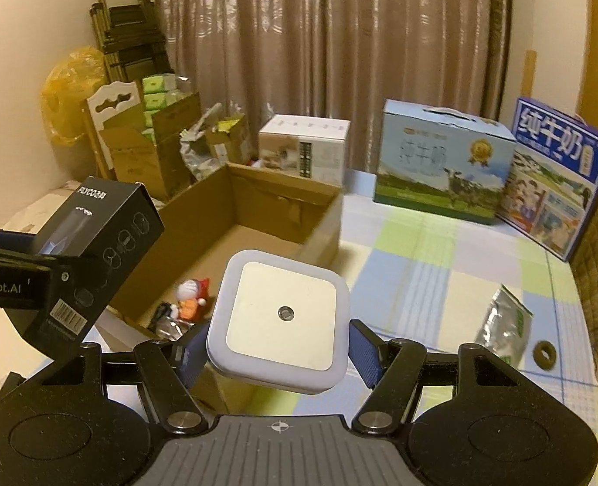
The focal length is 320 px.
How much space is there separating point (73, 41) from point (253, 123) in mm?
1140

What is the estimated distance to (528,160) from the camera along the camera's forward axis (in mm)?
536

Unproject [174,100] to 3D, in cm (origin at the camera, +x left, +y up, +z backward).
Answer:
(56.9, 66.2, -132.7)

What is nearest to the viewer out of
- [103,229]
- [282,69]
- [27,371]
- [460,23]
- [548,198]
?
[103,229]

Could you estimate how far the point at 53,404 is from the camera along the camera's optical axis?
0.049 metres

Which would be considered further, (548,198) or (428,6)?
(428,6)

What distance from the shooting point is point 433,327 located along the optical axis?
42.9cm

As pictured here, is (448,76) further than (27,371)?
Yes

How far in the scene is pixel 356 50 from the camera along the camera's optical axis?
134.1 cm

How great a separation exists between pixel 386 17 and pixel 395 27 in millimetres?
61

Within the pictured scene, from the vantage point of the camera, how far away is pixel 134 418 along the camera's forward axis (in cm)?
5.2

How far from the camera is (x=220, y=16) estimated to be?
140.8 cm

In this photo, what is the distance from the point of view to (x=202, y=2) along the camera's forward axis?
1378 millimetres

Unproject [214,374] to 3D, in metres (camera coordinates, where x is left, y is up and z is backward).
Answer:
(0.064, -0.101, -0.231)

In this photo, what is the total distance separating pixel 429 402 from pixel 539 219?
49.2cm

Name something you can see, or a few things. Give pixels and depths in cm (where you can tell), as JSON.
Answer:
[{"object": "checked tablecloth", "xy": [432, 269], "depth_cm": 52.5}, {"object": "white square night light", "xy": [280, 317], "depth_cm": 13.1}, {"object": "foil packet", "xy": [504, 325], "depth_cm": 37.7}, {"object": "cardboard box", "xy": [280, 181], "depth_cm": 51.2}, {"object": "dark ring", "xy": [545, 353]}, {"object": "white box", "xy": [302, 151], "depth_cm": 65.4}]

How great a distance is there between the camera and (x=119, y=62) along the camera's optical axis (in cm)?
137.7

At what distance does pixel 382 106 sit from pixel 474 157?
1029 mm
